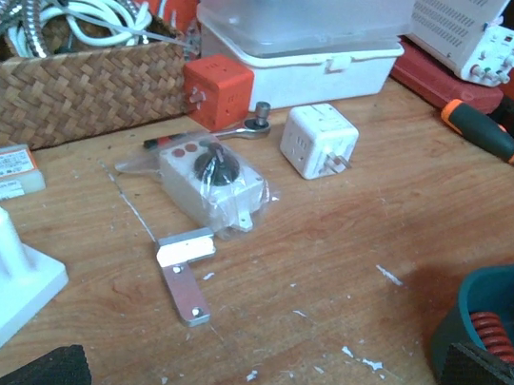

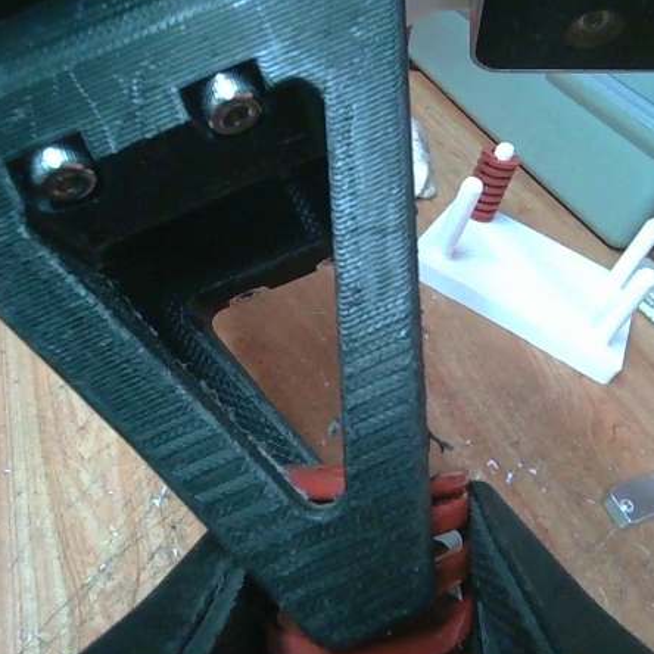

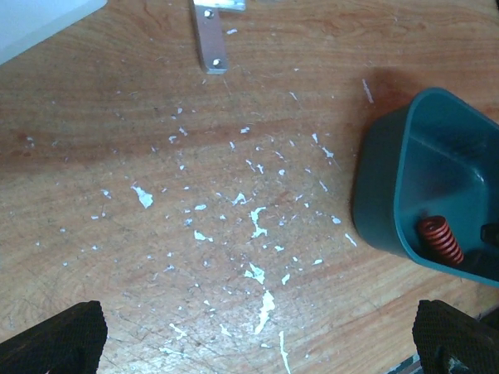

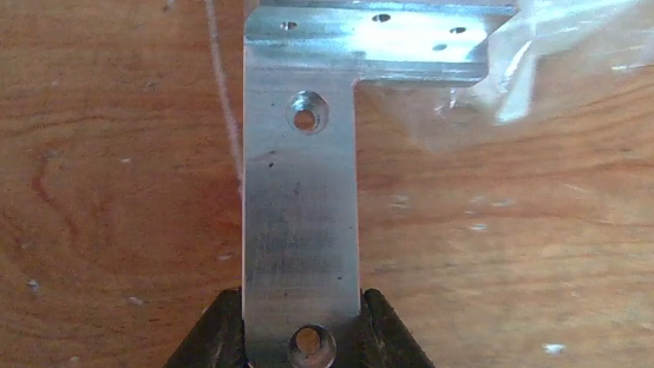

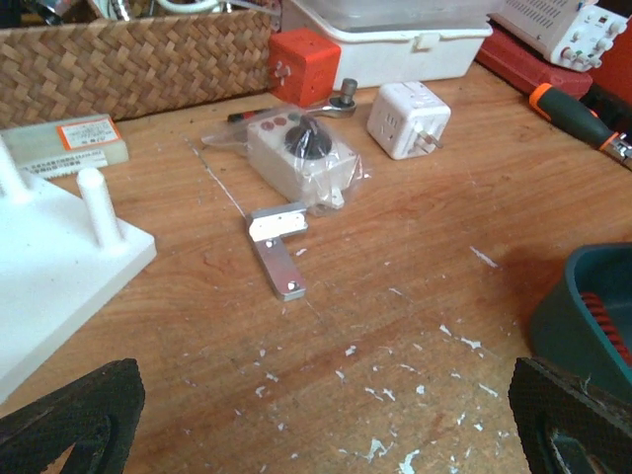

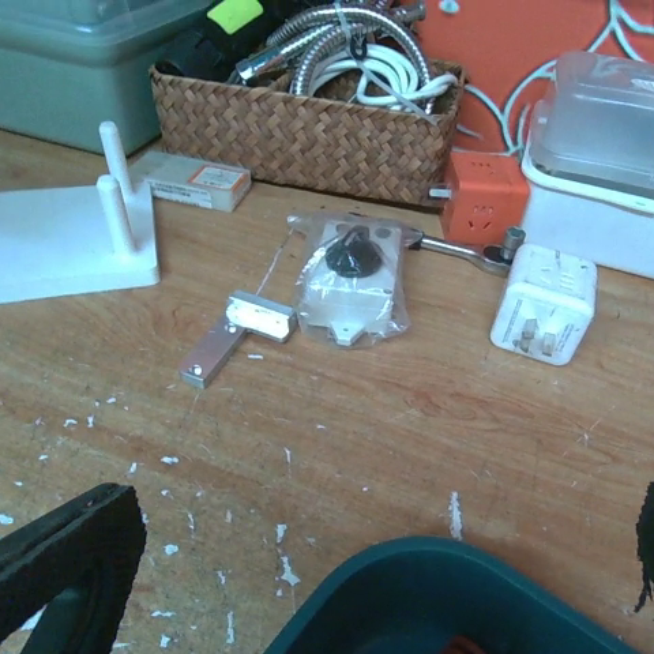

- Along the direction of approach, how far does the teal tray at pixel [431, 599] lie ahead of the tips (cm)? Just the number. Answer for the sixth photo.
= 6.8
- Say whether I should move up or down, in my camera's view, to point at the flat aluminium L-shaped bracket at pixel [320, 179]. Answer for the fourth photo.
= up
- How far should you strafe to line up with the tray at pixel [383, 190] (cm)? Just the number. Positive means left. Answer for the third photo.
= -10.8
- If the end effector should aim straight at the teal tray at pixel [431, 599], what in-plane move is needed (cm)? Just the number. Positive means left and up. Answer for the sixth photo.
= [-1.6, -12.1]
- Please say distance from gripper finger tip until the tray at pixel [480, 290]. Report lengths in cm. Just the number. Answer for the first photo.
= 23.4
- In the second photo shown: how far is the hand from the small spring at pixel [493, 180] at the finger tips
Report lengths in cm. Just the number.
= 37.3
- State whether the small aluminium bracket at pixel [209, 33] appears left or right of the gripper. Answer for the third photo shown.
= left
